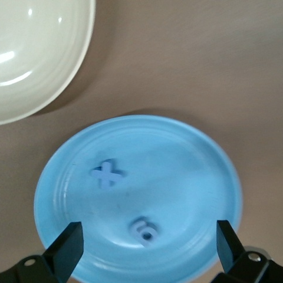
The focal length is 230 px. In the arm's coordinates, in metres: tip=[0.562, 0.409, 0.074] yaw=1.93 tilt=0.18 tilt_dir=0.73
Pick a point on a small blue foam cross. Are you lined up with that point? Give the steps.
Small blue foam cross: pixel (107, 173)
Where the gripper would land: (149, 181)
Offset right in the image ≈ -0.040 m
Offset up in the image ≈ 0.013 m
Image right, in the arm's axes = (cos(yaw), sin(yaw)) = (cos(1.93), sin(1.93)) = (-0.352, 0.936)
Image up, in the arm's axes = (-sin(yaw), cos(yaw)) = (-0.936, -0.352)
Move = offset right * image right + offset up * image up = -0.040 * (-0.352, 0.936) + 0.013 * (-0.936, -0.352) = (0.002, -0.042) m
Target = tip + move = (0.562, 0.409) + (0.002, -0.042) = (0.564, 0.367) m
Distance to move = sqrt(0.002^2 + (-0.042)^2) = 0.042 m
Lined up (within 0.02 m)? 0.042 >= 0.02, so no
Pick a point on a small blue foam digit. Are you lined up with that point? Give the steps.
Small blue foam digit: pixel (144, 229)
Where the gripper would land: (149, 181)
Offset right in the image ≈ -0.007 m
Offset up in the image ≈ -0.053 m
Image right, in the arm's axes = (cos(yaw), sin(yaw)) = (cos(1.93), sin(1.93)) = (-0.352, 0.936)
Image up, in the arm's axes = (-sin(yaw), cos(yaw)) = (-0.936, -0.352)
Move = offset right * image right + offset up * image up = -0.007 * (-0.352, 0.936) + (-0.053) * (-0.936, -0.352) = (0.052, 0.012) m
Target = tip + move = (0.562, 0.409) + (0.052, 0.012) = (0.614, 0.421) m
Distance to move = sqrt(0.052^2 + 0.012^2) = 0.053 m
Lined up (within 0.02 m)? 0.053 >= 0.02, so no
